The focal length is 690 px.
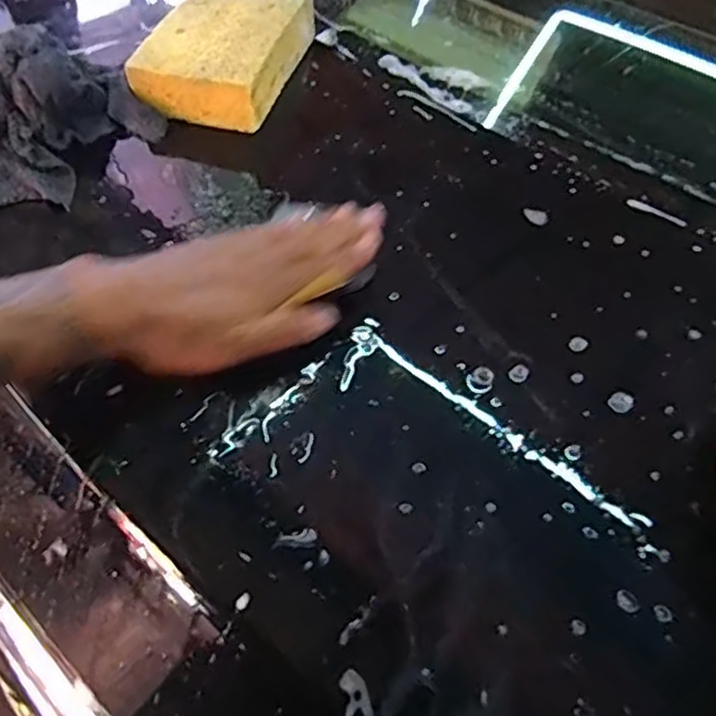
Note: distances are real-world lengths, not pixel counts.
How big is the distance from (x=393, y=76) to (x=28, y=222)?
321 millimetres

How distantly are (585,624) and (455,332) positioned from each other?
0.167 meters

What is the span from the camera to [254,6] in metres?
0.545

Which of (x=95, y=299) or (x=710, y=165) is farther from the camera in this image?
(x=710, y=165)

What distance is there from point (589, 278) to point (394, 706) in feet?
0.901

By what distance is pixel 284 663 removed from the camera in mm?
334

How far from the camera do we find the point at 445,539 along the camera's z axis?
35.1 centimetres

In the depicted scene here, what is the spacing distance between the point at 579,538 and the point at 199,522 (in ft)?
0.630

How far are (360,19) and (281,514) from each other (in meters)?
0.474

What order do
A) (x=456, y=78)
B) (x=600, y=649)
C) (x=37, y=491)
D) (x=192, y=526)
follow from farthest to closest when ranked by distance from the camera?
(x=456, y=78) > (x=37, y=491) > (x=192, y=526) > (x=600, y=649)

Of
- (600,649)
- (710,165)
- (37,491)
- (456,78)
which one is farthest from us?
(456,78)

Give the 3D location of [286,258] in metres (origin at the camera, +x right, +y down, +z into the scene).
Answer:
(-0.044, -0.062, 0.421)

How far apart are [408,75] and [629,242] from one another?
0.245m

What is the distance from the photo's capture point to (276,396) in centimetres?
38.9

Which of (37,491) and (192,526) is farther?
(37,491)

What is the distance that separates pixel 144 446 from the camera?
1.264ft

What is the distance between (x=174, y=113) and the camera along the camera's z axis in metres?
0.525

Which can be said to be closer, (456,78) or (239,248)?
(239,248)

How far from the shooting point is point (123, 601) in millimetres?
386

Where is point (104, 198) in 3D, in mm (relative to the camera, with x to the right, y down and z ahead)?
(-182, -115, 479)

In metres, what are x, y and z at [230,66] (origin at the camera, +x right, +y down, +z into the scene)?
(-0.095, -0.218, 0.496)

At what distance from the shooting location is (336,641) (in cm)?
33.3

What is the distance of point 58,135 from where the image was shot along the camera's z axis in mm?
506
